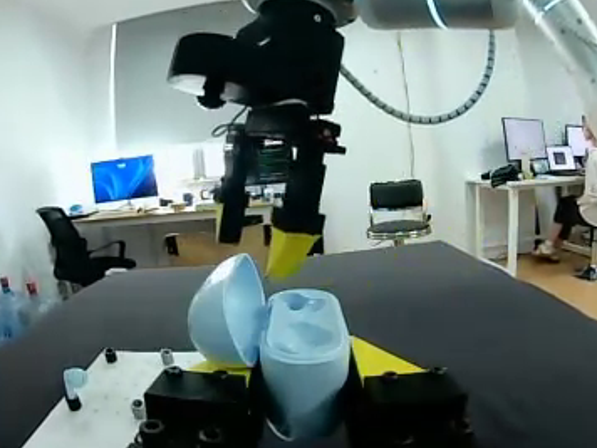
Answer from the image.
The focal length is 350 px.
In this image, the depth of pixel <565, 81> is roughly 2.491 meters.
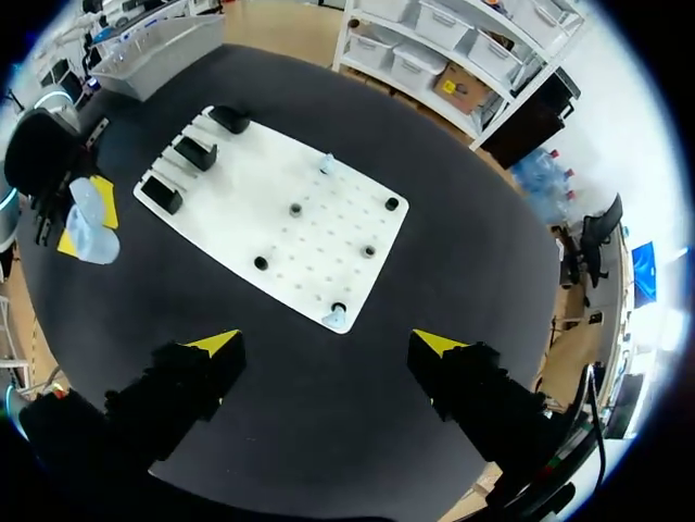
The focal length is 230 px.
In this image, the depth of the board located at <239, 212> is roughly 0.211 meters.
